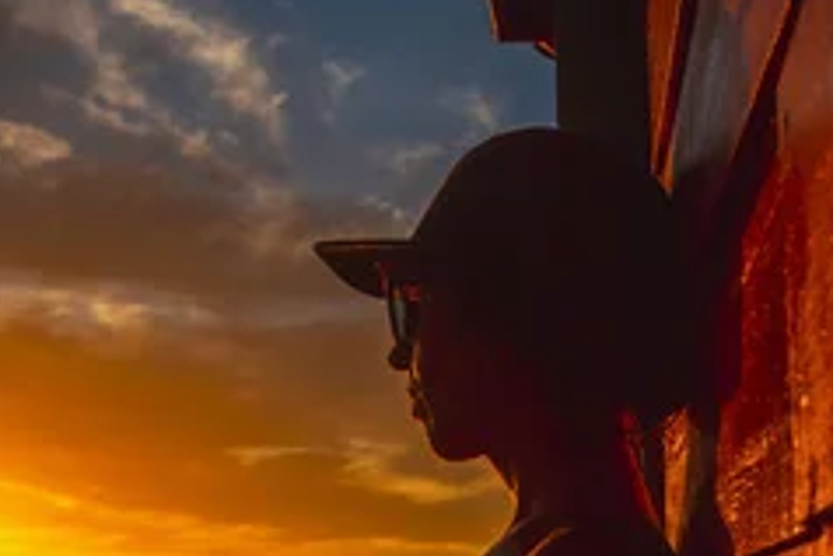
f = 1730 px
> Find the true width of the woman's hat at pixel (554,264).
8.0 inches
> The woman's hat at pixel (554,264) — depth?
45.6 inches
